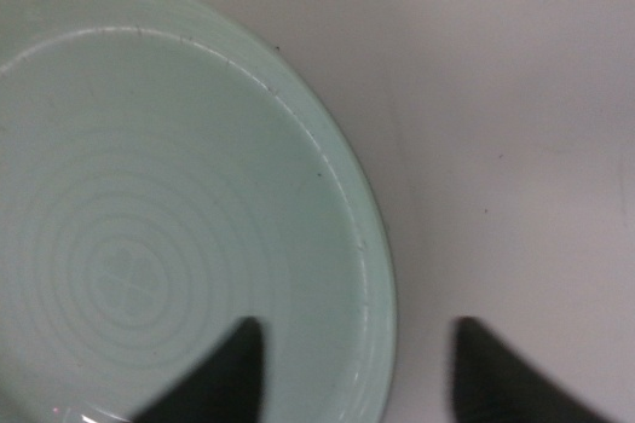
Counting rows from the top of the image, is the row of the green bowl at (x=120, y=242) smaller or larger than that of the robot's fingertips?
smaller
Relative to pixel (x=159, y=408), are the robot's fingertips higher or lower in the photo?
higher
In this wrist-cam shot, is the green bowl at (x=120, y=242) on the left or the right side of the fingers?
left
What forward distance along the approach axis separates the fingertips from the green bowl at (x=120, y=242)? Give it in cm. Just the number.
7.1
